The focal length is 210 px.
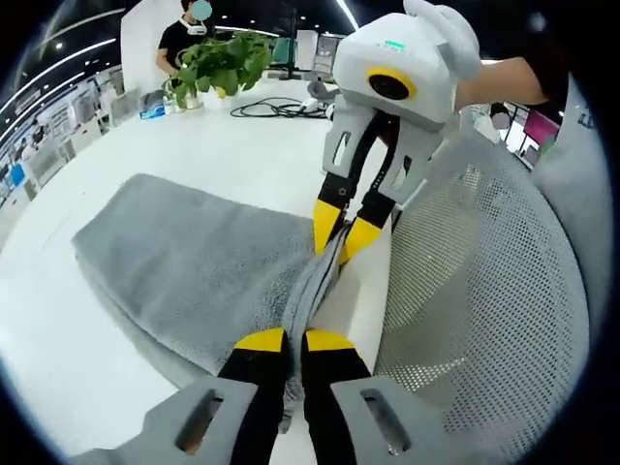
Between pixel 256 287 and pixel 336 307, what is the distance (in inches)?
2.86

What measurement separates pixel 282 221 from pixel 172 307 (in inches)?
5.38

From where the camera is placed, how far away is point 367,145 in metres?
0.14

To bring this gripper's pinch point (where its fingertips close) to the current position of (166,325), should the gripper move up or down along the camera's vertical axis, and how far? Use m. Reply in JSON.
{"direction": "down", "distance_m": 0.022}

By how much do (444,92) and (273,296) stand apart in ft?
0.58

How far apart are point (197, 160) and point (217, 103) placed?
1.373 feet

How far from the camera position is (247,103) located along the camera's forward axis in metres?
0.63

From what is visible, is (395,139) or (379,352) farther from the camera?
(379,352)

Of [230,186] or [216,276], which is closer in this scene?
[216,276]

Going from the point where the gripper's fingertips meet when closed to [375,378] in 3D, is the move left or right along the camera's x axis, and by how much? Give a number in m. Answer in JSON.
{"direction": "right", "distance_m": 0.029}

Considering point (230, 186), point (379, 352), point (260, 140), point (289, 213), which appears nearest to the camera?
point (379, 352)

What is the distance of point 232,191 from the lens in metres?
0.27

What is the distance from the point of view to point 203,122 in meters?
0.47

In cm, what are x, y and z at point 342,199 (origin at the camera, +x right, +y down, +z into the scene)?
(3.1, -2.8, 15.3)

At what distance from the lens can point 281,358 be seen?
7.8 centimetres

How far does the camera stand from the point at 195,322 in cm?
13.5

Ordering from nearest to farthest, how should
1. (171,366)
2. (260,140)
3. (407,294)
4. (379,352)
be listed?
(171,366)
(379,352)
(407,294)
(260,140)

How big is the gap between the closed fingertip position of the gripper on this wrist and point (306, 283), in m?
0.02

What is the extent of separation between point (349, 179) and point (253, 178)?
18.2cm

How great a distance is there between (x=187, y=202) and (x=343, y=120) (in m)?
0.20

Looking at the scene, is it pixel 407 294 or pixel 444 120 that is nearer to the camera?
pixel 444 120

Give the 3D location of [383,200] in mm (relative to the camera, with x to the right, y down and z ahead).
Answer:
(60, -26, 141)

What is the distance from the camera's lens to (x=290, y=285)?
164 mm

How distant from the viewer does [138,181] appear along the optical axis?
0.24 meters

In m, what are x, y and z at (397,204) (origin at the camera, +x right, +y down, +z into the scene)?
(0.072, -0.023, 0.141)

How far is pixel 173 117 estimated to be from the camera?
1.786 feet

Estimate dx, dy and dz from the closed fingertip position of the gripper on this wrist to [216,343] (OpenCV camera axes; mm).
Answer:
(-60, 28, 1)
